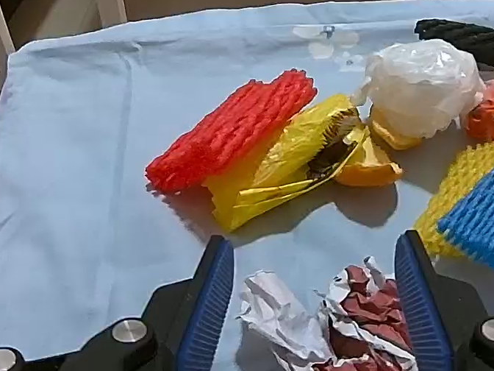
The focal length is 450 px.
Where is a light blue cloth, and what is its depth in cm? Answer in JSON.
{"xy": [73, 242], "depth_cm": 20.3}
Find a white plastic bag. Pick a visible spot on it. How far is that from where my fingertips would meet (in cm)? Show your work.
Where the fingertips would meet: pixel (313, 246), depth ≈ 13.1 cm
White plastic bag: pixel (420, 86), depth ≈ 23.6 cm
Forward = object depth − fingertip depth = 23.6 − 13.1 = 10.5 cm
Right of the fingertips ≈ 5.7 cm
Down from the fingertips ≈ -5.7 cm
Total distance = √(forward² + right² + down²) = √(10.5² + 5.7² + (-5.7)²) = 13.2 cm
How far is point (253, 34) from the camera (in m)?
0.326
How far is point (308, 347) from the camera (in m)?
0.153
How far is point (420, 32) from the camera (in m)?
0.310
